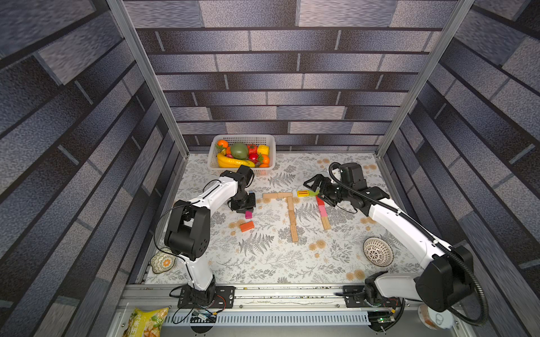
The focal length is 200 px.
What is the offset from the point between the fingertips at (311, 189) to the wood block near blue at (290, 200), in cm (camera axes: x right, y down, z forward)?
-6.6, 7.2, 19.9
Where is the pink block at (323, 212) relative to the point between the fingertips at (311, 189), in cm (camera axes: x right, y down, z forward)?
8.7, 12.4, 15.5
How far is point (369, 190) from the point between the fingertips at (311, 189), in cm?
25.7
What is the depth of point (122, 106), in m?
0.751
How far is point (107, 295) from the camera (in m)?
0.692
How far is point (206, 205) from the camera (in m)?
0.522
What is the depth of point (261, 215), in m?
0.972
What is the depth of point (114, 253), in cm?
71.9
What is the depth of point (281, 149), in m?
1.271
